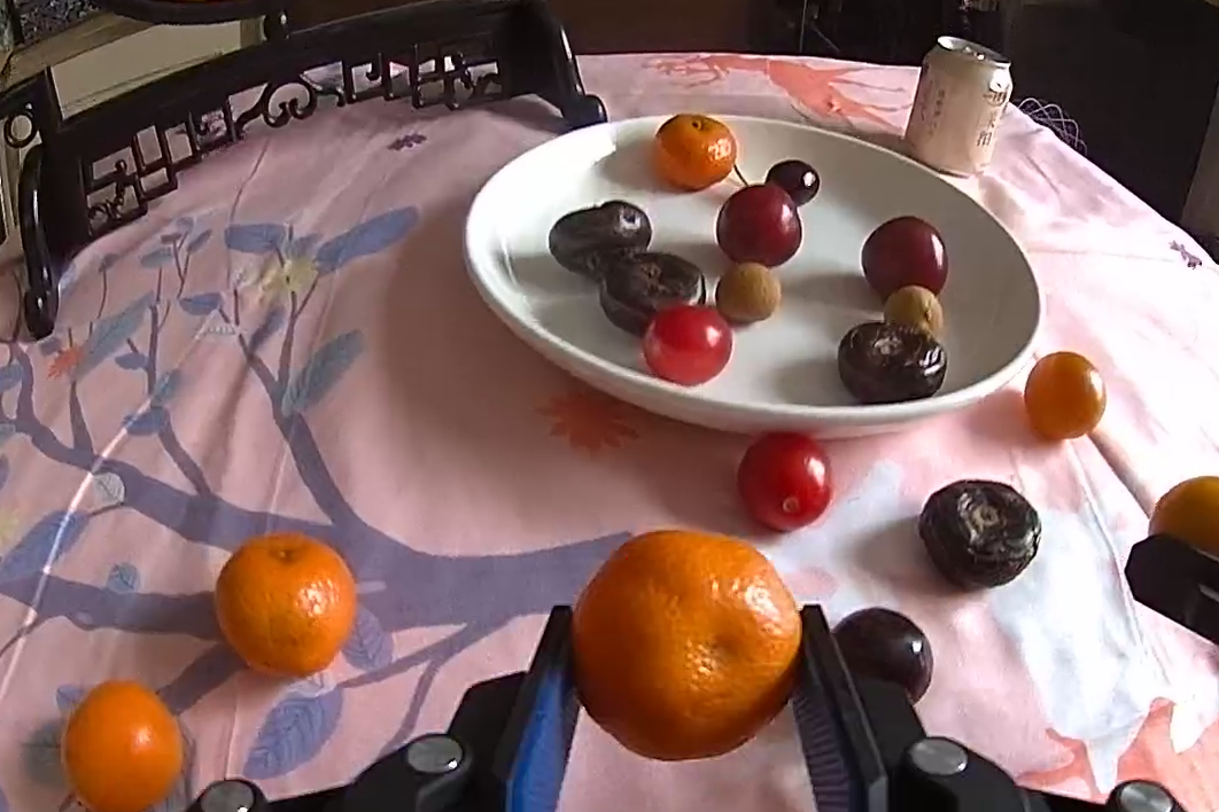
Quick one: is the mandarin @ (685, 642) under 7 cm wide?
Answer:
yes
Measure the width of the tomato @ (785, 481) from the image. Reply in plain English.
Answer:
I'd estimate 3.0 cm.
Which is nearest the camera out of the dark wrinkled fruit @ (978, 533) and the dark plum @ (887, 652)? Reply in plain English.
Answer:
Closer: the dark plum
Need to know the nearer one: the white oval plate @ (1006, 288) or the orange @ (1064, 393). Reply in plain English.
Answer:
Going with the orange.
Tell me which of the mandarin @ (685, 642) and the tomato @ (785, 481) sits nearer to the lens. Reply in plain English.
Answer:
The nearer one is the mandarin.
